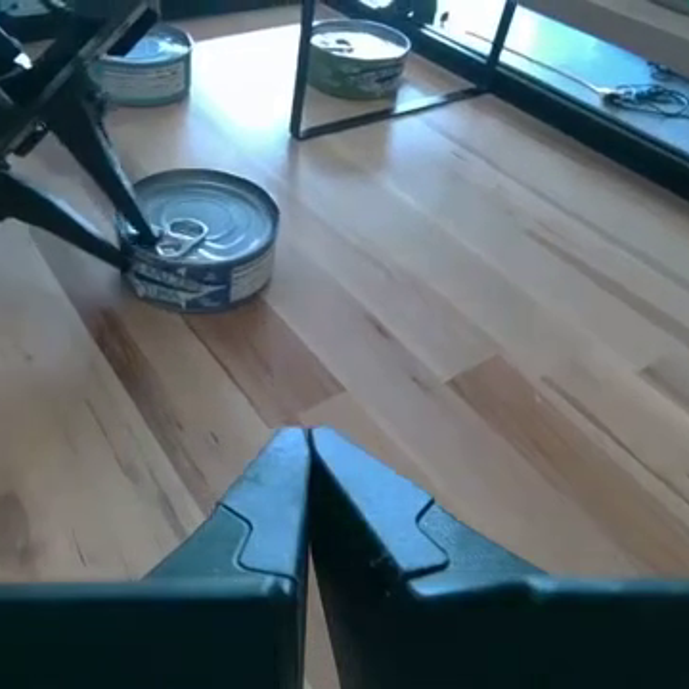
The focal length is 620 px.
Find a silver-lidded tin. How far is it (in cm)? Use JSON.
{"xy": [142, 79], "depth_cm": 45.7}
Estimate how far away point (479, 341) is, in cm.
31.6
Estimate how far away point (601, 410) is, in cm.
29.0
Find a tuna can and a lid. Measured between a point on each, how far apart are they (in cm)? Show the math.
Tuna can: pixel (194, 274), depth: about 30.2 cm
Lid: pixel (211, 211), depth: about 33.1 cm
Difference across the image: about 3.8 cm
Depth difference = 33.1 - 30.2 = 2.9 cm
Straight-line distance = sqrt(difference across the image^2 + depth difference^2) = sqrt(3.8^2 + 2.9^2) = 4.8 cm
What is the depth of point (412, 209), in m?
0.40
